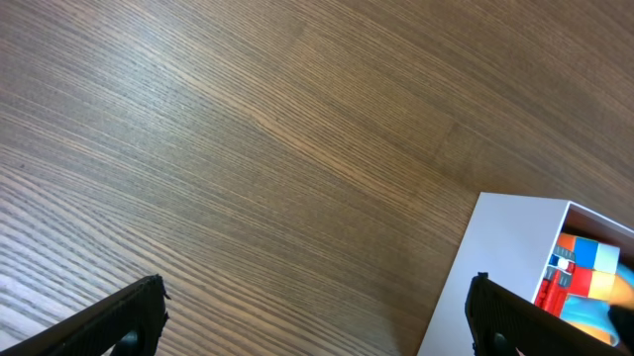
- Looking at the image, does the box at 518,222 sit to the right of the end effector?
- yes
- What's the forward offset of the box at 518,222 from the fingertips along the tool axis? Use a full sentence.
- Measured along the approach axis, the fingertips are short of the box at 518,222 by 14.3 centimeters.
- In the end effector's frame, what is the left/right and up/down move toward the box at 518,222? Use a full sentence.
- To center the box at 518,222 on the tool axis, the gripper moves 16.1 centimeters right and 7.2 centimeters down.
